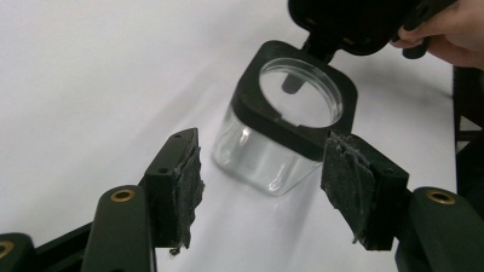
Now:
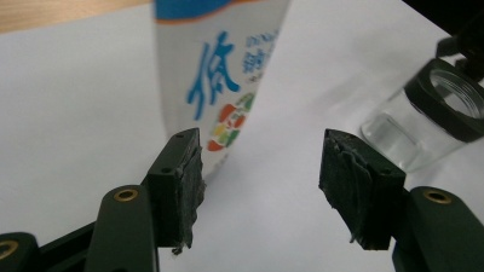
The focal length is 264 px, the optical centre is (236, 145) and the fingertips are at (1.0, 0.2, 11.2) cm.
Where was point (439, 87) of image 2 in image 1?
[291, 78]
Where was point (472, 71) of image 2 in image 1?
[317, 48]
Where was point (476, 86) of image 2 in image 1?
[326, 69]
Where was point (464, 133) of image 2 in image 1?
[315, 152]
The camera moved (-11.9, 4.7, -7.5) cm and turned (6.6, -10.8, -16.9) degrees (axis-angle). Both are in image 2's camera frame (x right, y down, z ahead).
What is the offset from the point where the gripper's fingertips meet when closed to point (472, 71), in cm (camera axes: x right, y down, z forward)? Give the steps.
Same point in image 1: (317, 48)
Lens distortion: small
Corrected for the turn = (317, 48) rotated by (-6.6, 10.8, 16.9) degrees = (394, 110)
Disparity in x = 394 - 472 = -78 px
Pixels from centre = 394 - 236 = 158 px
Depth = (focal length * move right - pixels from centre * move ahead) / disparity = (264 * (-11.9) - 158 * (-7.5)) / (-78) = (-3141.6 - (-1185)) / (-78) = -1956.6 / (-78) = 25.1 cm
Right of the camera ~ 22.8 cm
Down from the camera ~ -7.1 cm
From the fingertips = (right, down, depth) - fingertips = (22.8, -7.1, 25.1) - (1.0, 0.2, 11.2) = (21.8, -7.3, 13.9) cm
Would closing now pinch that exact spot? no
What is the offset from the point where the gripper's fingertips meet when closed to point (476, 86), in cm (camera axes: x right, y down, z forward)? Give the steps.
Same point in image 1: (326, 69)
Lens distortion: small
Corrected for the turn = (326, 69) rotated by (-6.6, 10.8, 16.9) degrees = (399, 134)
Disparity in x = 399 - 476 = -77 px
Pixels from centre = 399 - 236 = 163 px
Depth = (focal length * move right - pixels from centre * move ahead) / disparity = (264 * (-11.9) - 163 * (-7.5)) / (-77) = (-3141.6 - (-1222.5)) / (-77) = -1919.1 / (-77) = 24.9 cm
Right of the camera ~ 22.9 cm
Down from the camera ~ -5.6 cm
From the fingertips = (right, down, depth) - fingertips = (22.9, -5.6, 24.9) - (1.0, 0.2, 11.2) = (21.9, -5.8, 13.7) cm
Would closing now pinch that exact spot? no
